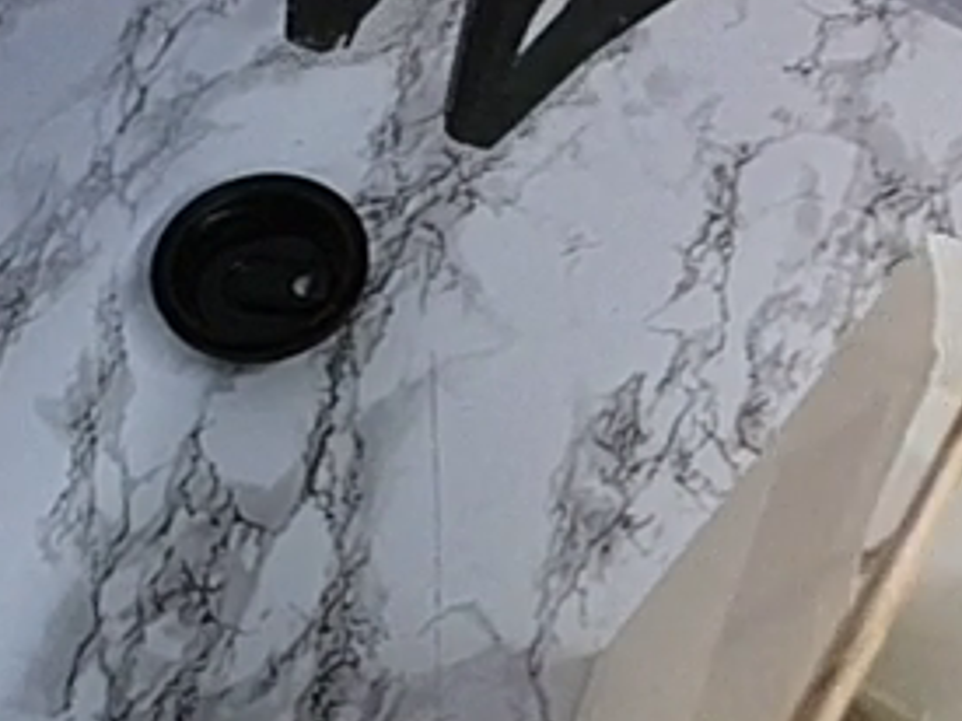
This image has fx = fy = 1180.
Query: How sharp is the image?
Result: The image is soft and somewhat blurry, with little fine detail.
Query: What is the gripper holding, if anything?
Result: Nothing that can be seen
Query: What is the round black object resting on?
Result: A white and grey marble-patterned surface
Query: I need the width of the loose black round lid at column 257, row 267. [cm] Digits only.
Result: 9.0
